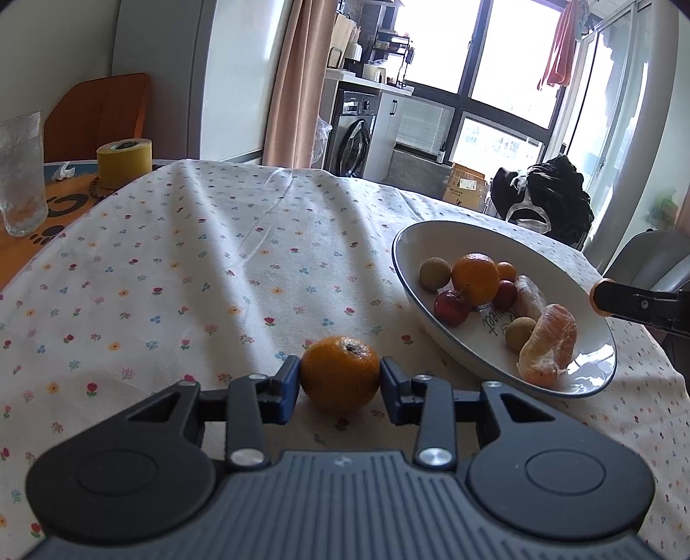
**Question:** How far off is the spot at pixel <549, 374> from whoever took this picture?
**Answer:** 0.17 metres

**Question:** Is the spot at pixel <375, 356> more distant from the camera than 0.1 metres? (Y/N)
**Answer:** Y

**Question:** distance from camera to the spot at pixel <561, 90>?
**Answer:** 1.66 metres

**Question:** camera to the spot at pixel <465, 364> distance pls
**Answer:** 0.17 metres

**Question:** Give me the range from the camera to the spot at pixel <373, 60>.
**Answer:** 2.25 metres

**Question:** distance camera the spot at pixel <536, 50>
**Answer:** 1.66 metres

